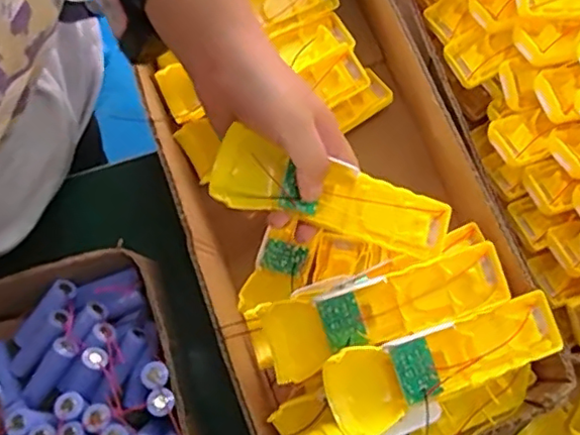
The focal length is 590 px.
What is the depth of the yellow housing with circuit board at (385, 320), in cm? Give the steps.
Edge pixels: (268, 350), (503, 271)
Actual size ≈ 16.3 cm
Size in the image = √((503 − 268)² + (350 − 271)²) = 248 px
Depth = focal length × actual size ÷ size in the image = 590 × 16.3 ÷ 248 = 38.8 cm
